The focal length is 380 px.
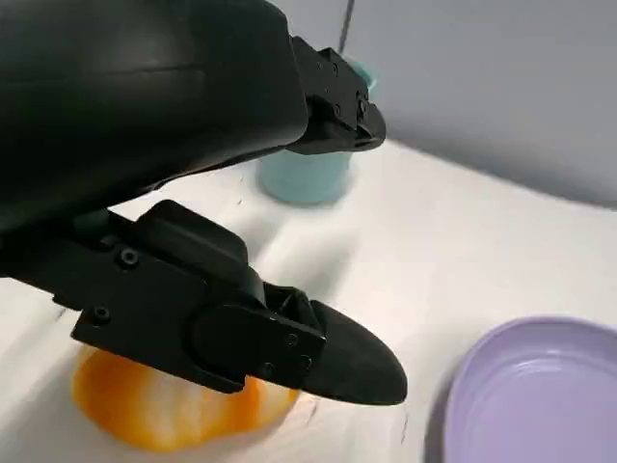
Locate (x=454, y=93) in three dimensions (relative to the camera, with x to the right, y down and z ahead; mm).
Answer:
(132, -131, 354)

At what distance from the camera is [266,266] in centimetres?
24.5

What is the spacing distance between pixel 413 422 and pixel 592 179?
313 mm

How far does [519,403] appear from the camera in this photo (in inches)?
7.70

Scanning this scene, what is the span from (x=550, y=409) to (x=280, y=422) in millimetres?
141

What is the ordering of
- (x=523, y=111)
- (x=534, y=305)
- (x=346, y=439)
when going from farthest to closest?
(x=523, y=111), (x=534, y=305), (x=346, y=439)

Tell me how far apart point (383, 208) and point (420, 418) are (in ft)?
0.538

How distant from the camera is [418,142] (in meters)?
0.393

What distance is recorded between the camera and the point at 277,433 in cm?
17.3

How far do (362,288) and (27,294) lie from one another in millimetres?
191

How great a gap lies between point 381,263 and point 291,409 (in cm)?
11.8

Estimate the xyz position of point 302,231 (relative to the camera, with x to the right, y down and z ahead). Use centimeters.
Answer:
(-0.8, -0.1, 27.3)

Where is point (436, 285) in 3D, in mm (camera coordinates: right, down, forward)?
(83, 35, 256)

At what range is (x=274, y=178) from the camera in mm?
277

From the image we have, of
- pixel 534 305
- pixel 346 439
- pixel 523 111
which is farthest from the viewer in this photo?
pixel 523 111

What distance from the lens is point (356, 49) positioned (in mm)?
356

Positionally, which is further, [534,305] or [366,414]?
[534,305]

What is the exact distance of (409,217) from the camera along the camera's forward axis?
11.95 inches

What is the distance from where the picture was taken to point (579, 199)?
0.374m

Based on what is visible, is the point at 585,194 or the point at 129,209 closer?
the point at 129,209

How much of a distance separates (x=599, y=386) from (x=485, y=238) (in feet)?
0.408

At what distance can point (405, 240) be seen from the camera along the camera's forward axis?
284 mm
